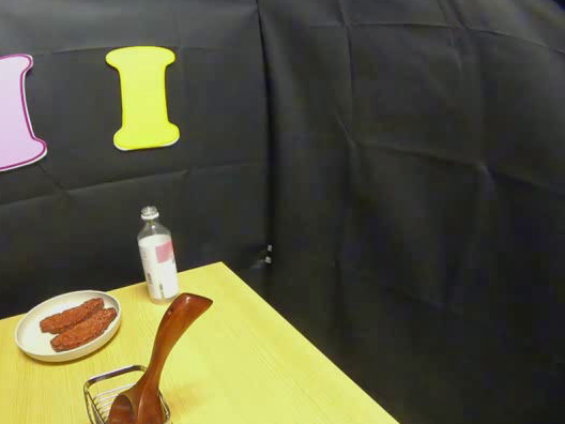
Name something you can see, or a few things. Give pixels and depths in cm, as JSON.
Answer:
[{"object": "dark wooden spoon", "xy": [159, 348], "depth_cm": 24.9}, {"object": "wooden table", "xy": [243, 374], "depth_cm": 39.9}, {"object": "small bottle", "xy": [157, 256], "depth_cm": 56.1}]

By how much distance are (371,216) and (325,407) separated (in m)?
0.576

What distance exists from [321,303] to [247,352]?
0.552m

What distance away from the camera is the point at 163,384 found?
0.367 metres

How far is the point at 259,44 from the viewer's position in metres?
0.933

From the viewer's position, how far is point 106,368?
0.389 m

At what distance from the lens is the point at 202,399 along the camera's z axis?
0.347 meters

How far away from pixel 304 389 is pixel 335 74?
80.9 cm

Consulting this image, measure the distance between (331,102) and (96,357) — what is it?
833 mm

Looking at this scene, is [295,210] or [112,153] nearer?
[112,153]

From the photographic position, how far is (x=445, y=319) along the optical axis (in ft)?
2.376

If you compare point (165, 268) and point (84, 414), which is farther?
point (165, 268)

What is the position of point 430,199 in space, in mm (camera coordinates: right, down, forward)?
(340, -48, 737)

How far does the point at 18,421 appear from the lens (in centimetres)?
25.6

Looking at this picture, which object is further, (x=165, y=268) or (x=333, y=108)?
(x=333, y=108)

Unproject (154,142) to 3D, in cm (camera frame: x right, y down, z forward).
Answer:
(-29.3, -19.9, 77.9)

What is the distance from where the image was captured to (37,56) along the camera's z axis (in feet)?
1.825

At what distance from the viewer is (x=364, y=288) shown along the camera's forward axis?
873 millimetres
